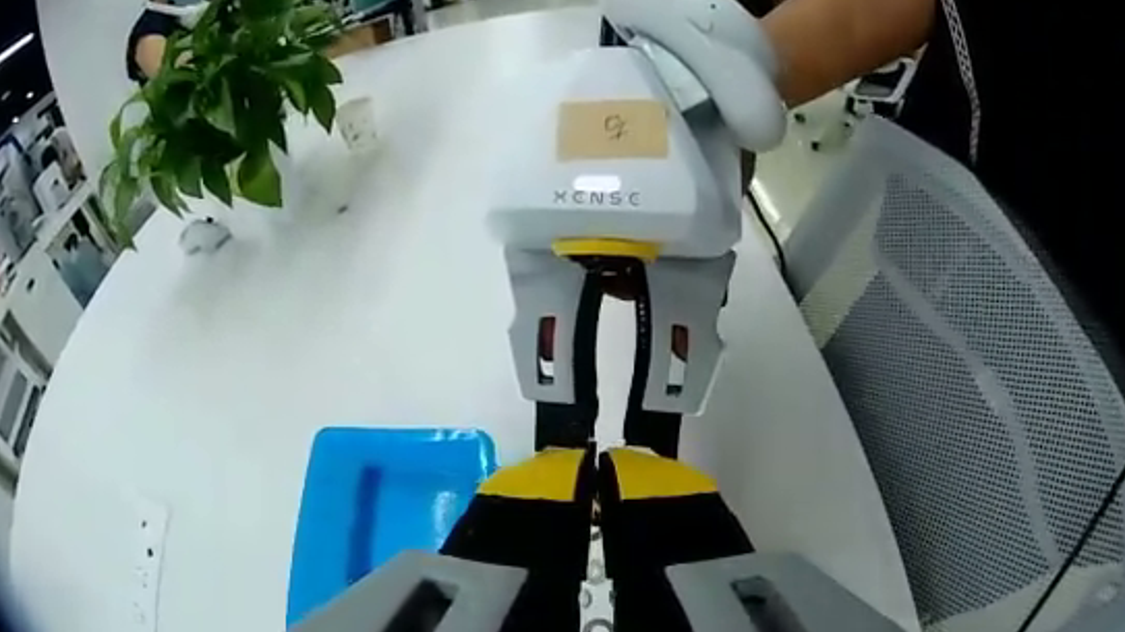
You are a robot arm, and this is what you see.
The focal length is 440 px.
| larger camera distance the blue container @ x=384, y=490 or the potted plant @ x=249, y=63 | potted plant |
| the tan label @ x=622, y=127 longest dimension (inches) | 1.0 |
